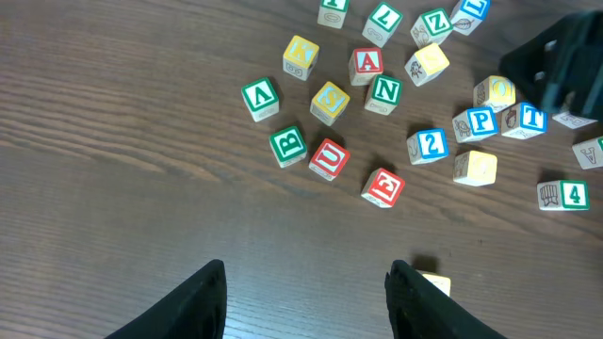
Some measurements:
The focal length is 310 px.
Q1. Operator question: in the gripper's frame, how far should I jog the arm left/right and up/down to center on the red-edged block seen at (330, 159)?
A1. right: 2.7 centimetres, down: 5.3 centimetres

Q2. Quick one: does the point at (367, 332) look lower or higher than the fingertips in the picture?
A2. lower

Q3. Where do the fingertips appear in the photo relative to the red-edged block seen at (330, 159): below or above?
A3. below

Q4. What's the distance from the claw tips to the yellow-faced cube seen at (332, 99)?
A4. 24.8 centimetres

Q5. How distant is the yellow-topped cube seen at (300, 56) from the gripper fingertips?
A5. 27.4 centimetres

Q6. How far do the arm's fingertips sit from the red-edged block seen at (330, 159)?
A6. 21.7 centimetres

